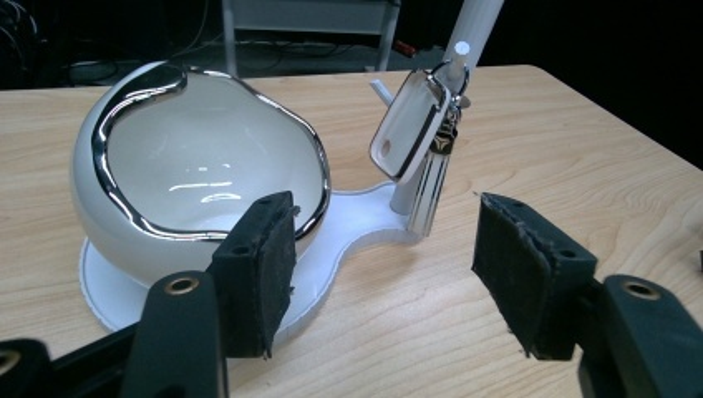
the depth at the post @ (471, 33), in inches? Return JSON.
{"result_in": 8.0}
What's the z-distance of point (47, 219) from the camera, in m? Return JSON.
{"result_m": 0.255}
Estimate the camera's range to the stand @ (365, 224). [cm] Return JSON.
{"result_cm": 28.5}
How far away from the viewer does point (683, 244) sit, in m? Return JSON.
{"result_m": 0.351}
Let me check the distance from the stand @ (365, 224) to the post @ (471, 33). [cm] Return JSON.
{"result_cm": 15.1}
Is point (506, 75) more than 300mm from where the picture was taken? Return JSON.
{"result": true}
